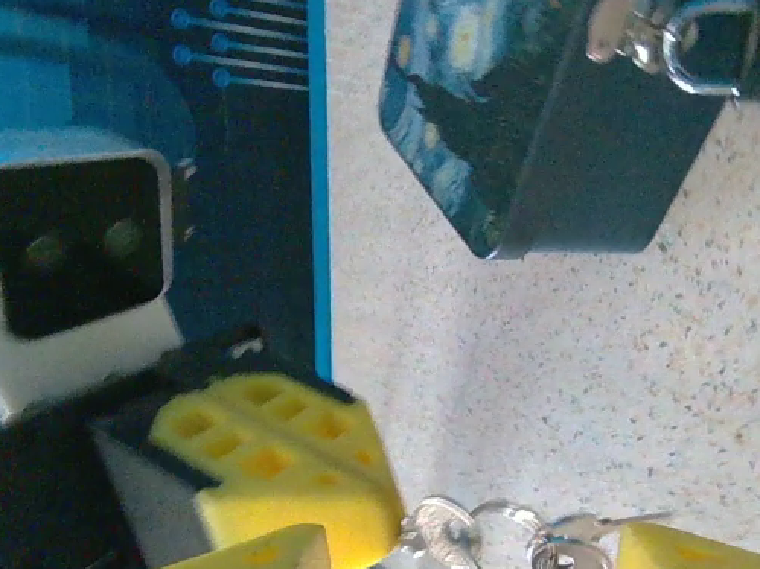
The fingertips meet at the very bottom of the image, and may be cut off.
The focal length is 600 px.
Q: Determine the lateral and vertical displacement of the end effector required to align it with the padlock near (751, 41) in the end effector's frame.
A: The in-plane displacement from the gripper axis to the padlock near (751, 41) amounts to 7.9 cm right and 7.2 cm up.
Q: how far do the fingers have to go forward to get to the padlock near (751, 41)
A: The fingertips would draw level with the padlock near (751, 41) after a forward move of 11.7 cm.
